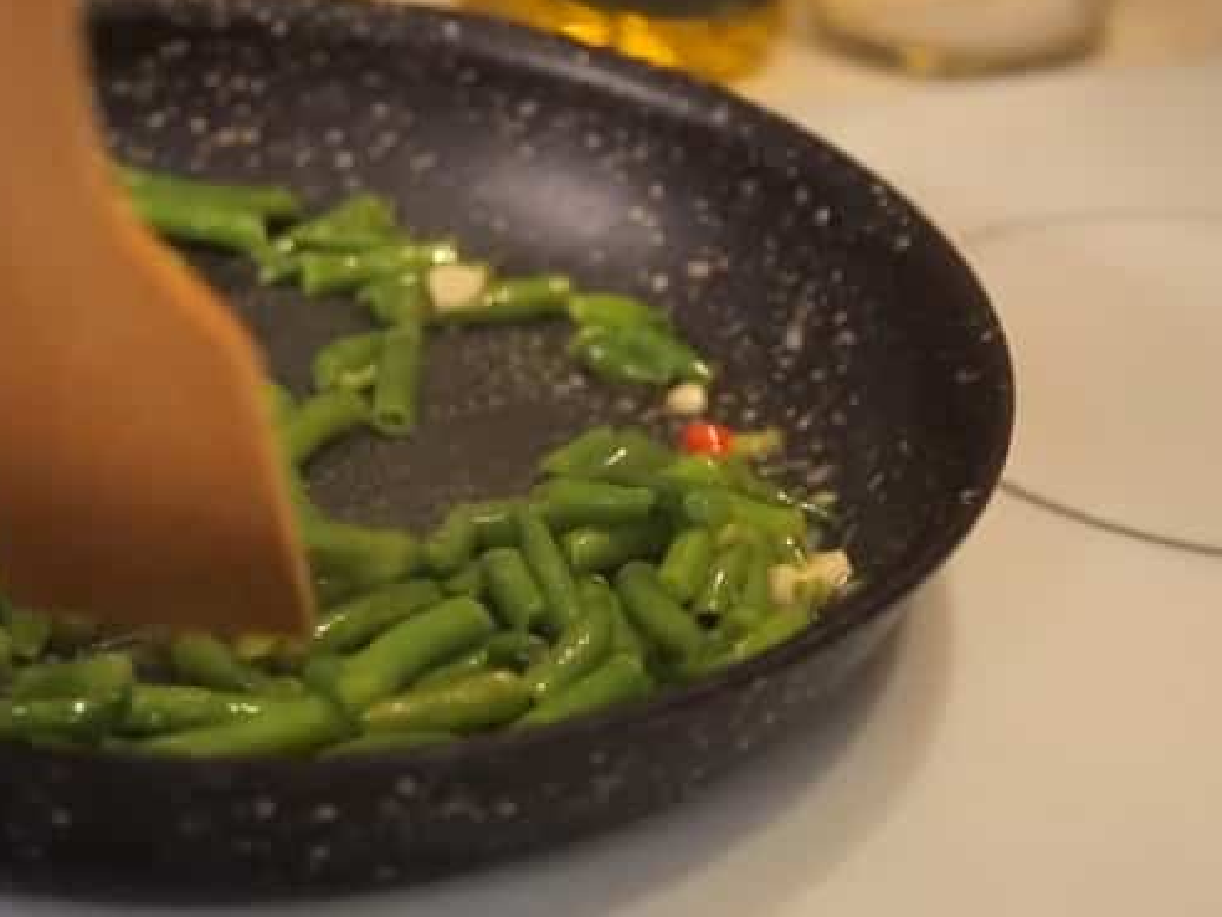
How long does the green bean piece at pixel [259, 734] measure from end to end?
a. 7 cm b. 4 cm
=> b. 4 cm
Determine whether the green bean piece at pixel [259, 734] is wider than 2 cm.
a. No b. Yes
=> a. No
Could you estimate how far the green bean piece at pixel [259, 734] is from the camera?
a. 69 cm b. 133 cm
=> a. 69 cm
